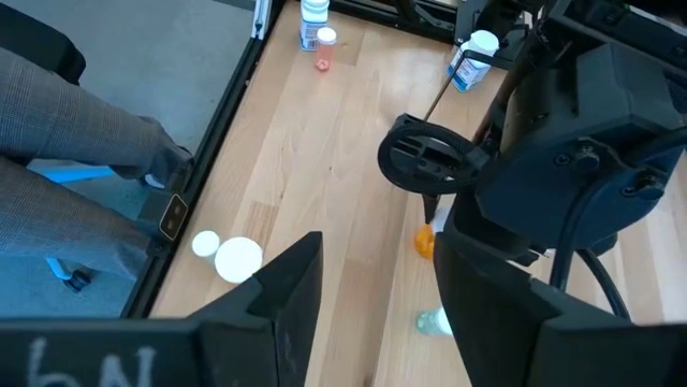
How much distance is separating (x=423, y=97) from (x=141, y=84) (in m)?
1.309

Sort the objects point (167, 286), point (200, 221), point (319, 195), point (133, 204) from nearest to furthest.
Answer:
point (167, 286) → point (200, 221) → point (319, 195) → point (133, 204)

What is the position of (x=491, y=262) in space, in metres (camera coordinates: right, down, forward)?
(0.035, 0.017, 0.083)

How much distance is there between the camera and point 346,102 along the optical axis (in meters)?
0.524

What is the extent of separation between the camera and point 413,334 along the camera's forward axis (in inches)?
14.03

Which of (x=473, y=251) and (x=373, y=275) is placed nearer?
(x=473, y=251)

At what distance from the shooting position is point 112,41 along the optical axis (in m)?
1.476

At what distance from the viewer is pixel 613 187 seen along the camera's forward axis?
0.139m

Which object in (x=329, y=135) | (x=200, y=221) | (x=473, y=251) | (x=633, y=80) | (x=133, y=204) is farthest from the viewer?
(x=133, y=204)

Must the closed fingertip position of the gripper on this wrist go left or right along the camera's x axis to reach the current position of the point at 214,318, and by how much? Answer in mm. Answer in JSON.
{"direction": "left", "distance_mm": 32}

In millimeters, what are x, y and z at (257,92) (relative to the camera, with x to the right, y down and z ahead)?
(-126, -143, 509)

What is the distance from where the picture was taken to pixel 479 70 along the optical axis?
522mm

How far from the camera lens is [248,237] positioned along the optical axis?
420 millimetres

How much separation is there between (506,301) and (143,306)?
15.83 inches

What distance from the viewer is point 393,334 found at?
35.4cm

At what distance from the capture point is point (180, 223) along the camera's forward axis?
39.8cm

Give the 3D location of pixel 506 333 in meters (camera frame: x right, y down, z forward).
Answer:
(0.032, 0.028, 0.068)

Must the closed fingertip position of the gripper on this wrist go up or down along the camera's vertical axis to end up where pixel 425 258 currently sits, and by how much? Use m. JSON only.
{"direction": "down", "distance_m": 0.057}

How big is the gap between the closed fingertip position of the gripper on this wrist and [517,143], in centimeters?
8.3

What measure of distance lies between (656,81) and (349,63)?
1.522 feet

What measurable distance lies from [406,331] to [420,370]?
0.037m

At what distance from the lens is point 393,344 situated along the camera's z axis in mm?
350

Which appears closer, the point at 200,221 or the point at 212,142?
the point at 200,221

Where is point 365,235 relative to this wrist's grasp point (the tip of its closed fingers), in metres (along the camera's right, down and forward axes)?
(0.017, 0.038, 0.332)

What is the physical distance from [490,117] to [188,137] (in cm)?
130.7

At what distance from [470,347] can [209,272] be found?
367mm

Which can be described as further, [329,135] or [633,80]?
[329,135]
